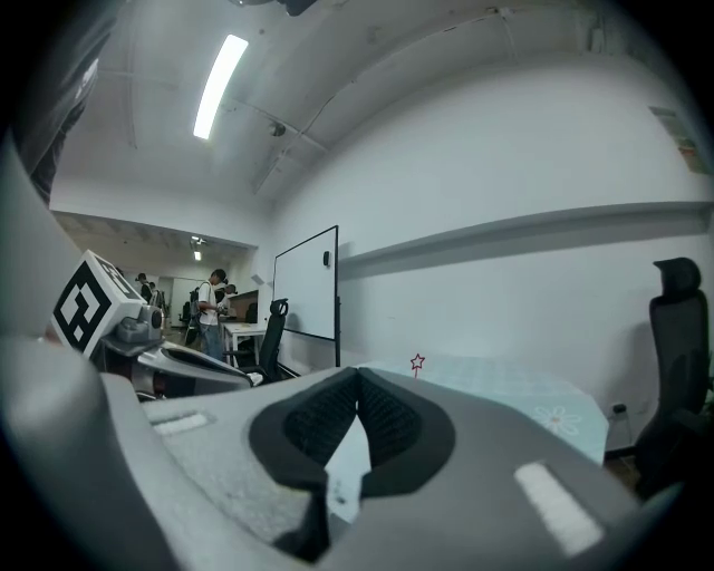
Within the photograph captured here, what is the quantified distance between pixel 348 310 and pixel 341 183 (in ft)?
4.224

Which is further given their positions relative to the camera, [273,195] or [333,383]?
[273,195]

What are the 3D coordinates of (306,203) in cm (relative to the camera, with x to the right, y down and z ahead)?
(-68.9, -107.6, 204.5)

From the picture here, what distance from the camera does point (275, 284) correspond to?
6.559 ft

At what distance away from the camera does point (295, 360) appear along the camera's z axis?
210.8 centimetres

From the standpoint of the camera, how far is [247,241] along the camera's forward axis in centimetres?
262.9

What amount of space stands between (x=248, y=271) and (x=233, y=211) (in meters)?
1.784

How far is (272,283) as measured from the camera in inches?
99.01

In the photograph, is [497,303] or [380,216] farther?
[380,216]

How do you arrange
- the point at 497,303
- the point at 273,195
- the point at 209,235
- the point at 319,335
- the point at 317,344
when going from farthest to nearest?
the point at 273,195
the point at 209,235
the point at 317,344
the point at 319,335
the point at 497,303

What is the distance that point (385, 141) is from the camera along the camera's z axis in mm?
1256

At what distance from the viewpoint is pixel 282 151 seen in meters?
1.770

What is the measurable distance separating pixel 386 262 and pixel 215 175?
3.467 meters

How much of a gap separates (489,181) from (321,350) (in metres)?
1.994

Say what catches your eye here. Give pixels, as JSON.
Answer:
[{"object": "star", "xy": [417, 363]}]

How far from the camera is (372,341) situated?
4.383 ft

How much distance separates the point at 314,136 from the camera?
168.5 centimetres

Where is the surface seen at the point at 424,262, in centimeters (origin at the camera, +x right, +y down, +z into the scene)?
(45.3, -15.5, 111.1)
